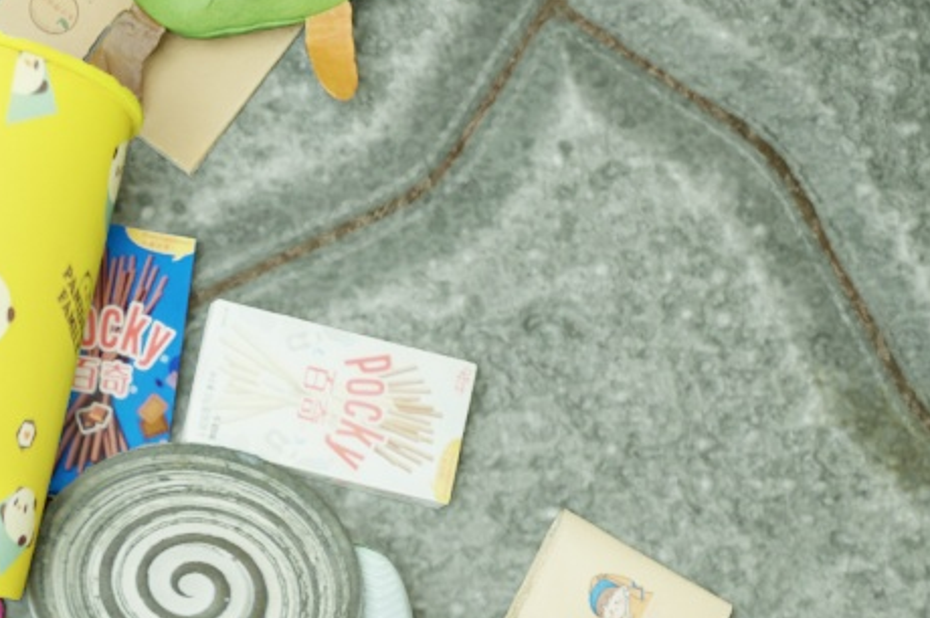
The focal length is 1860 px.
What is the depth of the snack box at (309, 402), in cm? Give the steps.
Edges: (192, 371), (463, 439)
Physical size ≈ 15.9 cm
Size in the image = √((463 - 192)² + (439 - 371)²) = 279 px
Distance from the camera = focal length × physical size / size in the image = 1860 × 15.9 / 279 = 106.0 cm
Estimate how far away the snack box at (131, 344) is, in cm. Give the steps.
Edges: (115, 225), (56, 494)
Physical size ≈ 15.4 cm
Size in the image = √((115 - 56)² + (494 - 225)²) = 275 px
Distance from the camera = focal length × physical size / size in the image = 1860 × 15.4 / 275 = 104.2 cm
